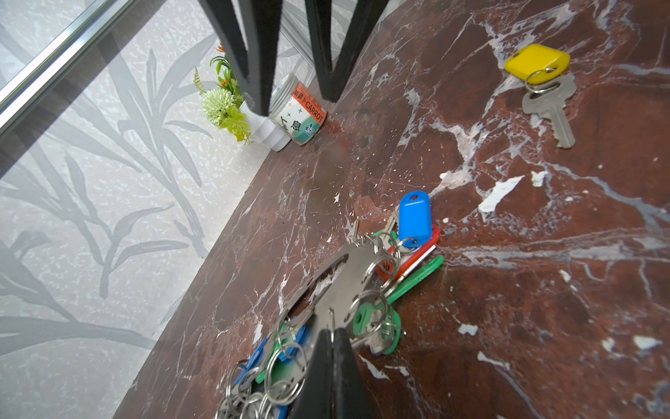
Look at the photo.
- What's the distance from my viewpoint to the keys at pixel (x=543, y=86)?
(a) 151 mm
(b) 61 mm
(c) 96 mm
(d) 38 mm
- a
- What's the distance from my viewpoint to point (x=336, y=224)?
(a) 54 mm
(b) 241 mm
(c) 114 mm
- b
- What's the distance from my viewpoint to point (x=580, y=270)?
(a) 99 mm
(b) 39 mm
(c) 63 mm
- a
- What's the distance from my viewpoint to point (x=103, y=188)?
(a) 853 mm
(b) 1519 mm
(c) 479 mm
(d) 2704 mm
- c
